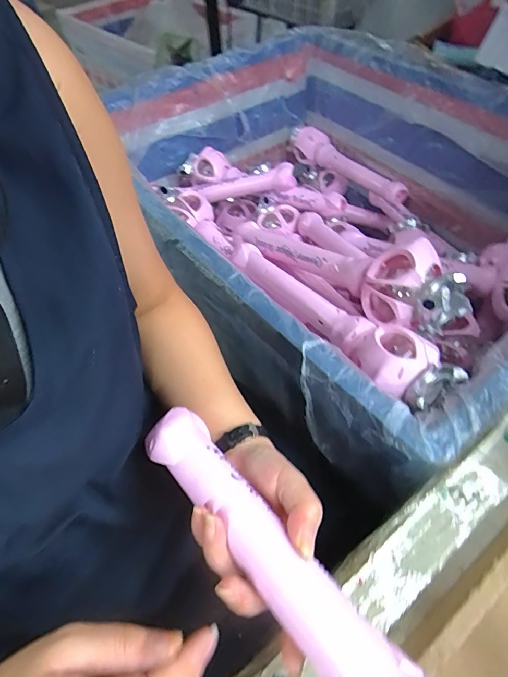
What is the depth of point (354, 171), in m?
0.925
